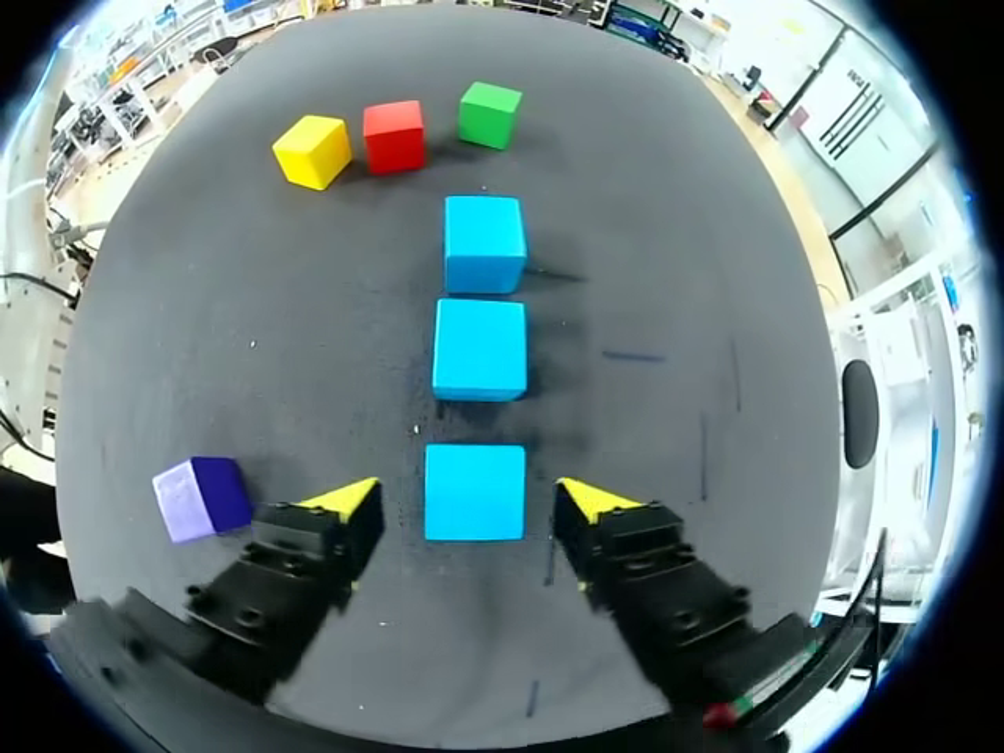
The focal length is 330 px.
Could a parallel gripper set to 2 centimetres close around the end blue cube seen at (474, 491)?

No.

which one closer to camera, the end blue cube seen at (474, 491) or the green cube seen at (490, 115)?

The end blue cube.

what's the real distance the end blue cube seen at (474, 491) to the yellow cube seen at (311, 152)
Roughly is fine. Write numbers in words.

Seventeen centimetres.

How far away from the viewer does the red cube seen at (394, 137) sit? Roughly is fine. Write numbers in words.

Thirteen centimetres.

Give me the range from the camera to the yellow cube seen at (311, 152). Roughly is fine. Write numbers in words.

Twelve centimetres.

